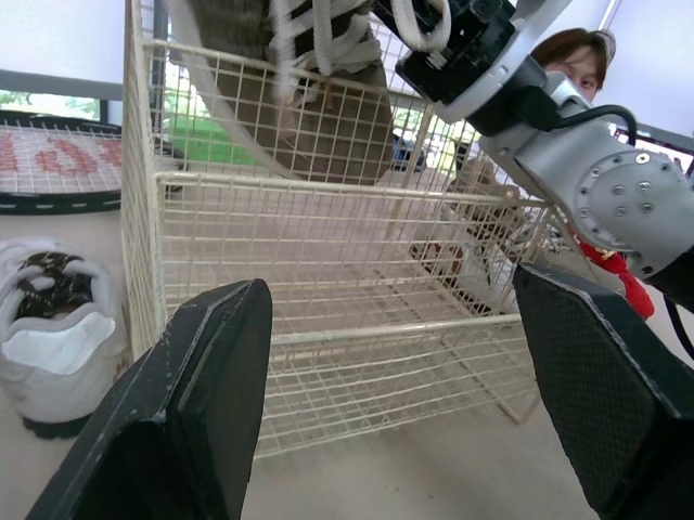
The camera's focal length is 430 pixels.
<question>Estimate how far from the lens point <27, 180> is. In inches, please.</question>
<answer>16.2 in.</answer>
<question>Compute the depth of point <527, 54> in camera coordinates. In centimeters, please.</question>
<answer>21.2 cm.</answer>
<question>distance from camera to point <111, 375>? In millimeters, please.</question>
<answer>229 mm.</answer>
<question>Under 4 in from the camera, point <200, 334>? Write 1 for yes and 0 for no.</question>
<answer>1</answer>
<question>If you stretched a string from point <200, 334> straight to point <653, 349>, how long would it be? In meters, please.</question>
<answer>0.068 m.</answer>
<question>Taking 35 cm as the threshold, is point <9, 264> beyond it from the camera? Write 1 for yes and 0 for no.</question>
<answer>0</answer>
